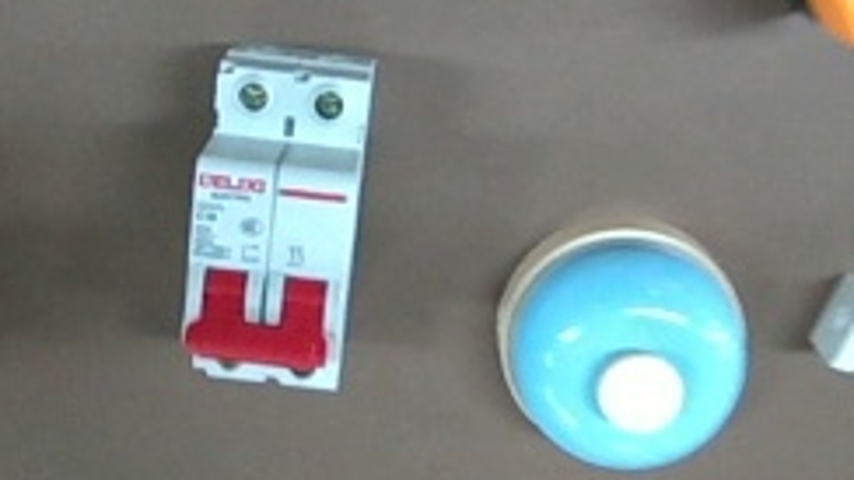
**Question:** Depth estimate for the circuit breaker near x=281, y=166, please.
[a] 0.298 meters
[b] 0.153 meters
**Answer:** a

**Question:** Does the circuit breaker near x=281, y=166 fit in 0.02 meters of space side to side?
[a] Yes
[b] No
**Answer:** b

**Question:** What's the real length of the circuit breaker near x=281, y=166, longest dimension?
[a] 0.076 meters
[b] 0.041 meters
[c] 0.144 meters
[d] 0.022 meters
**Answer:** a

